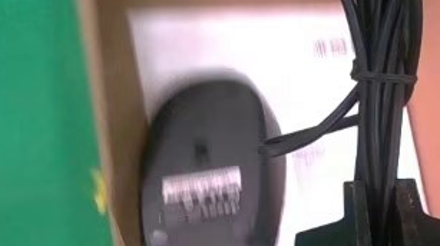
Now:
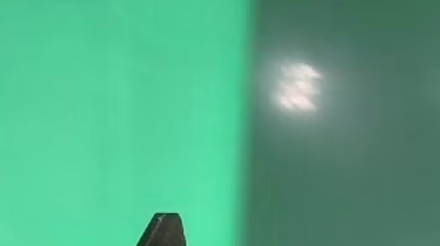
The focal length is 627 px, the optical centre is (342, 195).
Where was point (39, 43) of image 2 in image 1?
out of view
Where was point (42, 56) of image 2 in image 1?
out of view
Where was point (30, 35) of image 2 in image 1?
out of view
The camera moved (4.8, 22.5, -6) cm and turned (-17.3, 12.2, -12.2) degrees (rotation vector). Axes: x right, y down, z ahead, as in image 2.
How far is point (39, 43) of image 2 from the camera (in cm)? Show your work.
In image 1: out of view, so can't triangulate
Depth ≈ 22.3 cm
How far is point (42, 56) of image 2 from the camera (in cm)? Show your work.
In image 1: out of view, so can't triangulate
Depth ≈ 22.5 cm
